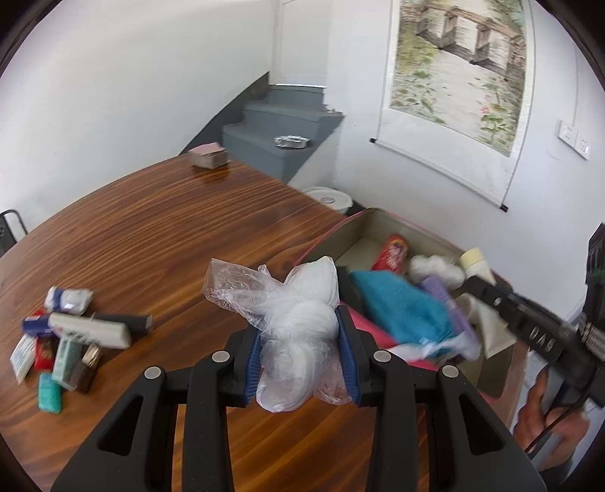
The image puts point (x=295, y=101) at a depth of 60.4 in.
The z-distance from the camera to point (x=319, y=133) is 48.8 in.
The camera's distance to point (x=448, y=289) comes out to 9.8 in.
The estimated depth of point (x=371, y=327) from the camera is 6.8 in.
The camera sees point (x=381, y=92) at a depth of 37.1 in.
